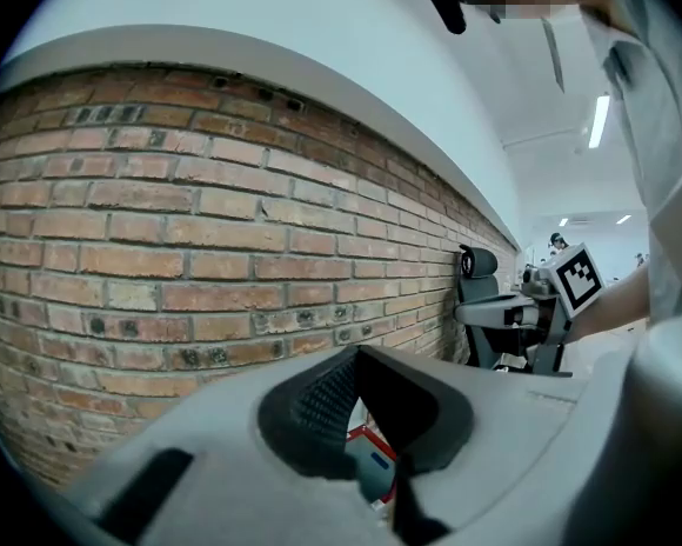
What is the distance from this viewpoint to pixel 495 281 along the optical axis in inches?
32.76

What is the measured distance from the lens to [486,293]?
2.394 ft

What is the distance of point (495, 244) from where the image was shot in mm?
1349

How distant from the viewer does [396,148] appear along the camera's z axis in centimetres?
52.8

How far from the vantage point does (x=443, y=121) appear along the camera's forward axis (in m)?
0.454

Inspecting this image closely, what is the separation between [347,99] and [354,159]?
0.160 metres

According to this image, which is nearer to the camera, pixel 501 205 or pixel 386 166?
pixel 386 166

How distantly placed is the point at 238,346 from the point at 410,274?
54.7cm

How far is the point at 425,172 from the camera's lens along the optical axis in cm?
62.5

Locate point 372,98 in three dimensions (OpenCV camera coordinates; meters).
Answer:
(0.066, -0.399, 0.295)

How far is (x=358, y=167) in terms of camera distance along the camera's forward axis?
44.8 centimetres

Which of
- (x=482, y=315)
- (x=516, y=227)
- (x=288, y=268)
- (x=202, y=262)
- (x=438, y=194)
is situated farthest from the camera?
(x=516, y=227)

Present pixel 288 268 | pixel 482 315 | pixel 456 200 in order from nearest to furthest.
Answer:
pixel 482 315, pixel 288 268, pixel 456 200

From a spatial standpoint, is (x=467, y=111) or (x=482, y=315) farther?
(x=467, y=111)

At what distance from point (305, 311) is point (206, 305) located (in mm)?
202

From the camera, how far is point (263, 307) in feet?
1.141

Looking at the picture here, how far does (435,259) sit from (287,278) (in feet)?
1.986

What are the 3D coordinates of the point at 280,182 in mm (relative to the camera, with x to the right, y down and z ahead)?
(-132, -192, 345)

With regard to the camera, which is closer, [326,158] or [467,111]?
[326,158]

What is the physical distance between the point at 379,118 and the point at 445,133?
0.293 metres

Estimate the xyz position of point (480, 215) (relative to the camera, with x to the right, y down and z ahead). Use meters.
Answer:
(1.027, -0.412, 1.051)

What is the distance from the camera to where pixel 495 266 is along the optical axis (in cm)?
77.7

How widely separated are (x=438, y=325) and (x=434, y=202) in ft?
1.803
